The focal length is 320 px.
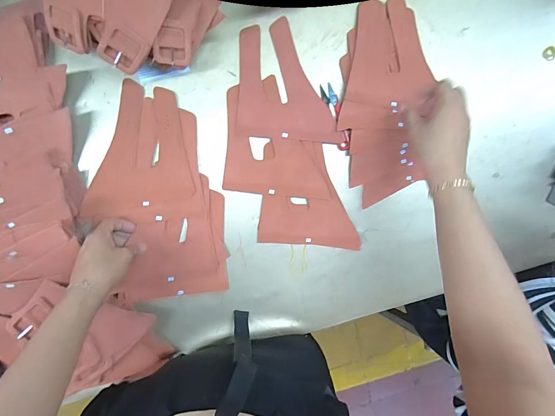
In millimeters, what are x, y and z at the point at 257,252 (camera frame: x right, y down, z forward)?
(-30, 70, 496)

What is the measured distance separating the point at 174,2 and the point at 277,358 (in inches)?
18.71

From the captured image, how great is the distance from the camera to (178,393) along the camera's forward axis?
0.343 m

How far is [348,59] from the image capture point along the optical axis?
18.74 inches

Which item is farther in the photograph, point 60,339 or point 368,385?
point 368,385

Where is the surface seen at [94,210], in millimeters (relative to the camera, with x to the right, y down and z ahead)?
(-258, 4, 451)

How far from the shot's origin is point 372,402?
1301 mm

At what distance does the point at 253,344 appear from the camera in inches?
18.31

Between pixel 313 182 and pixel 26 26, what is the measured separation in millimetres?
423

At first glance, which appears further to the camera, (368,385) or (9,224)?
(368,385)

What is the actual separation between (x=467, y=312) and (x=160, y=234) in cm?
39.3

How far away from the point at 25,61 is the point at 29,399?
1.267 ft

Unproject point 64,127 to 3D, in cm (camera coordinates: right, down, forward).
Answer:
(-28.2, -10.7, 42.4)

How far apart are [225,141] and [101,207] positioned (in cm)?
19.9

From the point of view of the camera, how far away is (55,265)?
0.402 metres

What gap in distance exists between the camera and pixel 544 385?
0.257 metres

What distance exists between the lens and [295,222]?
49.6 cm

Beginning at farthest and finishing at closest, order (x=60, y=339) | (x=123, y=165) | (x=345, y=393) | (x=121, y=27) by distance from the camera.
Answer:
(x=345, y=393), (x=123, y=165), (x=121, y=27), (x=60, y=339)

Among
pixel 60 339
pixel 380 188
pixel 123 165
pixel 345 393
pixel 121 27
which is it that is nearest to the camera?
pixel 60 339

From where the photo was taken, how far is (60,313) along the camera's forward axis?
1.037ft

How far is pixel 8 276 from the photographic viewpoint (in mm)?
395

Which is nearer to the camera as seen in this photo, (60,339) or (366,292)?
(60,339)

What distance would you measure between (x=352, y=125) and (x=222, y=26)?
0.233 metres
